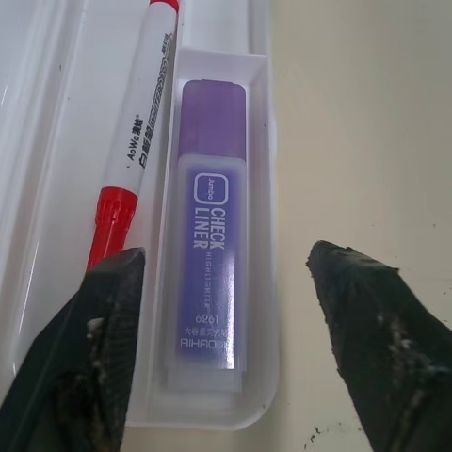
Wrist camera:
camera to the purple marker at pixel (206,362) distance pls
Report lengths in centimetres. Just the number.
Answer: 11.8
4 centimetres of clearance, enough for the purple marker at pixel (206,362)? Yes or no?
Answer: Yes.
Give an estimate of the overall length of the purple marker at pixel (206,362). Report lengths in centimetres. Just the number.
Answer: 11.6
